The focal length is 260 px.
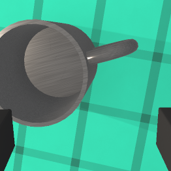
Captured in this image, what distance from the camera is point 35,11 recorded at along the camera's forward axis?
0.241 metres

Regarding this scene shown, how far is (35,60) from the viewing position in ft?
0.811

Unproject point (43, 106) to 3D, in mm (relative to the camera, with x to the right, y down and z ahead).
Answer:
(-35, 17, 219)

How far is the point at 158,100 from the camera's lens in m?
0.243

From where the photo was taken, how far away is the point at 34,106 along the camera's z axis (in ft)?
0.705

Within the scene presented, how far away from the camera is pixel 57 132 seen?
0.263m

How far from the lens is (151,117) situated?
0.812 ft

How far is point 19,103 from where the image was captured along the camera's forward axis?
8.12 inches

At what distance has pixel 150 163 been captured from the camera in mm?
257
